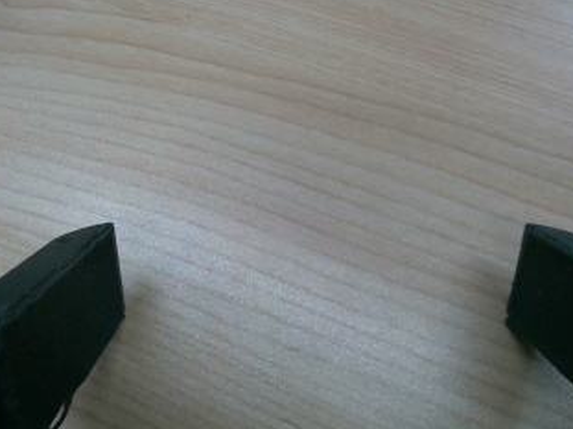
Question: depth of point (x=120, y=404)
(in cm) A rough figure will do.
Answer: 9

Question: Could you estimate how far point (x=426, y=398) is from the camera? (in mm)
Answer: 90

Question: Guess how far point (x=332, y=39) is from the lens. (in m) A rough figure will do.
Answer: 0.14

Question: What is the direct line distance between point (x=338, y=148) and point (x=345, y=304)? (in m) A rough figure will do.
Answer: 0.05

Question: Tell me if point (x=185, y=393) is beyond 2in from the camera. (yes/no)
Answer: Yes

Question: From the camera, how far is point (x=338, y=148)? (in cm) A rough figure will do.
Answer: 12

